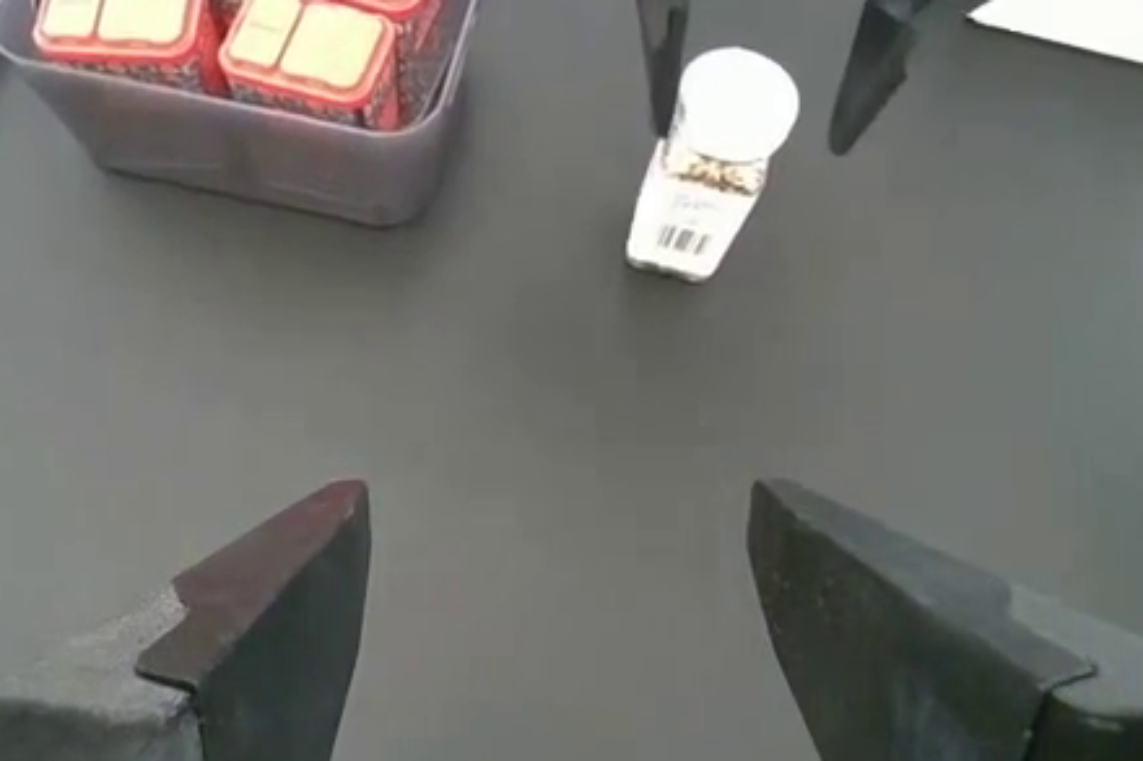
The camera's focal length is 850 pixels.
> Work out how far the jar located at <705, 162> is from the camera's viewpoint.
~31.9 cm
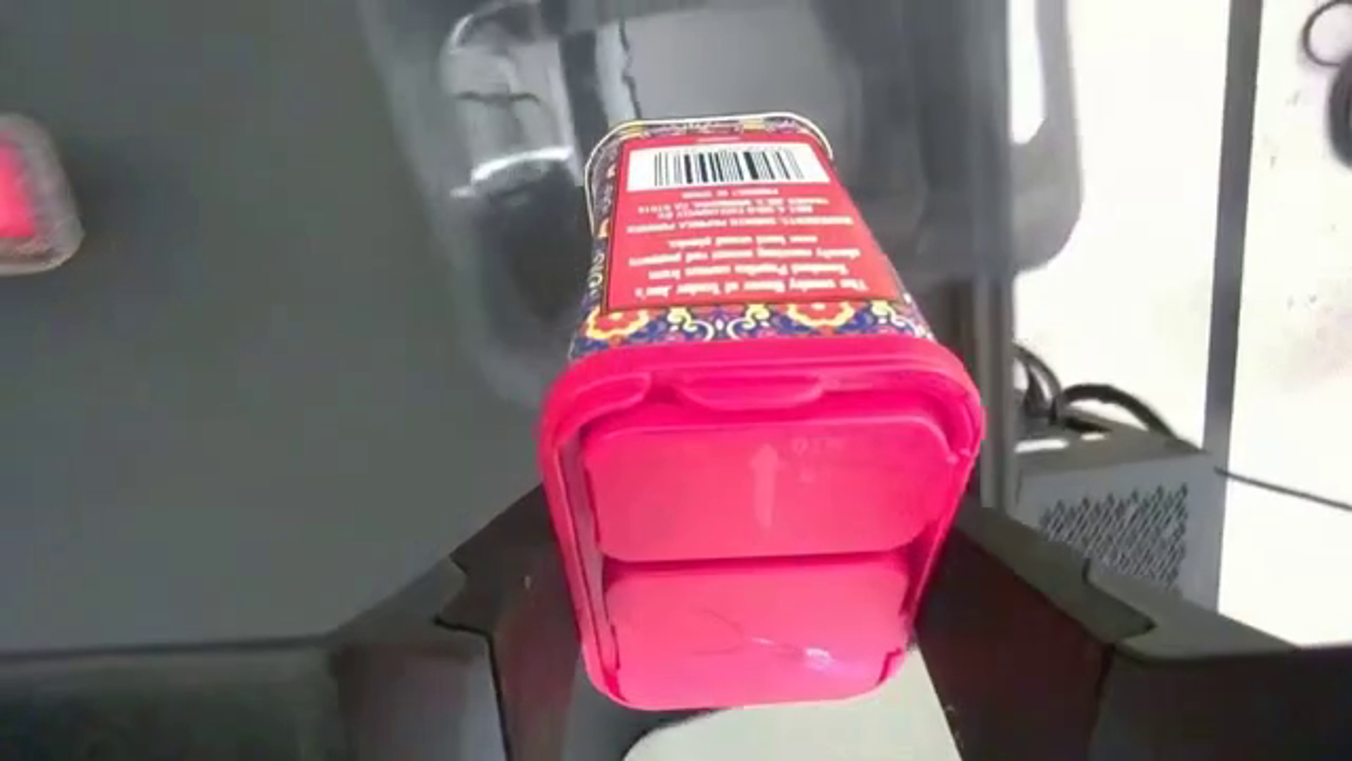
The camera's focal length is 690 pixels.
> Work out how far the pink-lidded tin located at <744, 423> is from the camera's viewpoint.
~7.0 cm
